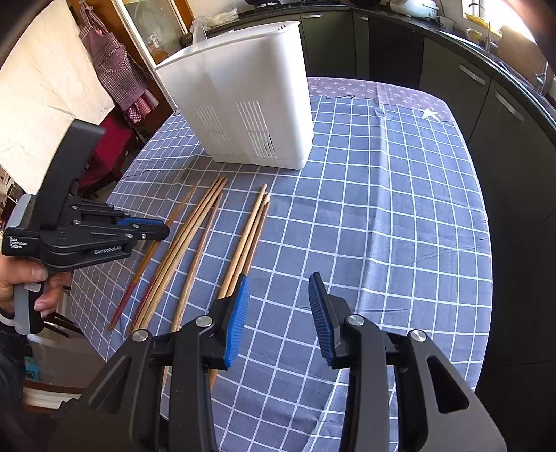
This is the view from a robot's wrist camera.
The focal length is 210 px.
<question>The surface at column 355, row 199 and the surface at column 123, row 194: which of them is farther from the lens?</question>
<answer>surface at column 123, row 194</answer>
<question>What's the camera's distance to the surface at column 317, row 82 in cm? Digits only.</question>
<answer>33.9</answer>
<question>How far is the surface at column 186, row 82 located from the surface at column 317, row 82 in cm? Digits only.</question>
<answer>28.6</answer>
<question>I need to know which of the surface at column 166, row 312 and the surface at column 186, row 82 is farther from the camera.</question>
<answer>surface at column 166, row 312</answer>
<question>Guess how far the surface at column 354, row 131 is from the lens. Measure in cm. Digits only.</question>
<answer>25.3</answer>
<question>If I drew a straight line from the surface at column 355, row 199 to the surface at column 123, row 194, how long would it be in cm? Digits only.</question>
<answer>37.4</answer>
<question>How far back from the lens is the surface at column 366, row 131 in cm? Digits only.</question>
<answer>24.9</answer>
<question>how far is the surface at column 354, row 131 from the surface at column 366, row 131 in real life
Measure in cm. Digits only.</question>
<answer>1.7</answer>
